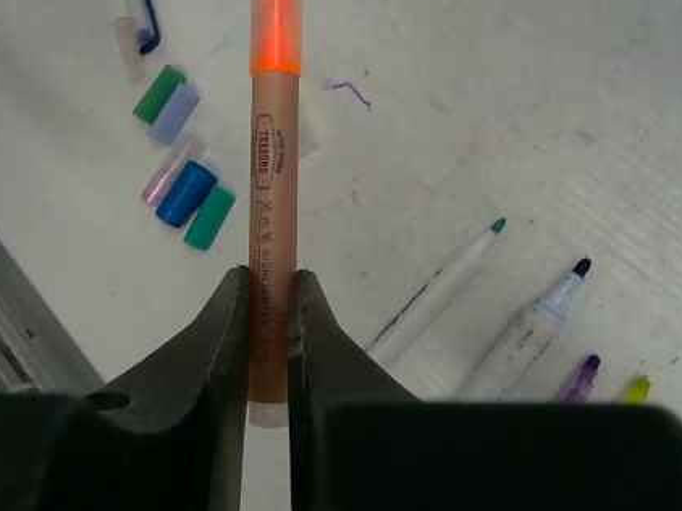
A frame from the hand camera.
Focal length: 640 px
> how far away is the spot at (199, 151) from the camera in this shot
0.305 meters
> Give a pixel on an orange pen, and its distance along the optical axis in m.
(272, 143), 0.140 meters
